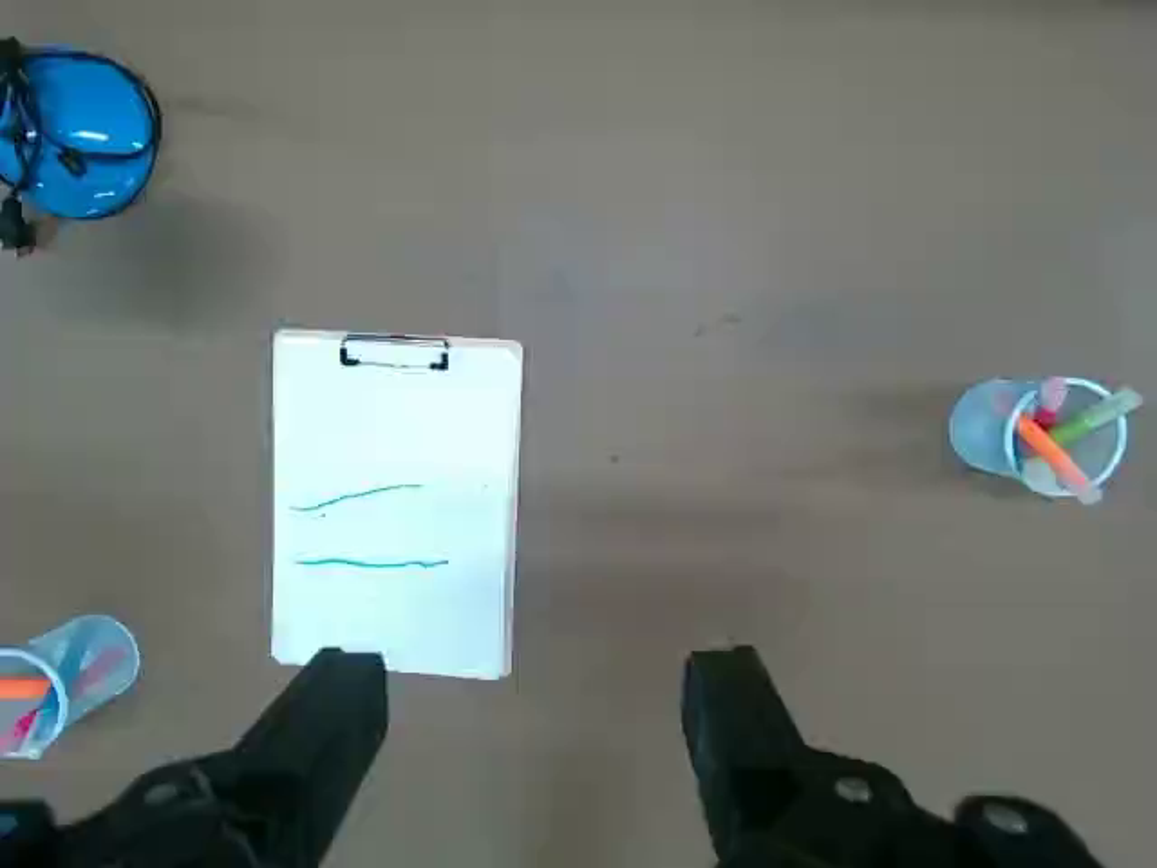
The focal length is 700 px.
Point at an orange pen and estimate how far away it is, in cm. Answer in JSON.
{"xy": [1034, 434], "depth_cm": 53.2}
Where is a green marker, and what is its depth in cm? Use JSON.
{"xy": [1123, 402], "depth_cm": 49.3}
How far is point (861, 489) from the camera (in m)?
0.619
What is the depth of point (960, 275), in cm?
59.6
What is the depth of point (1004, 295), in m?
0.597
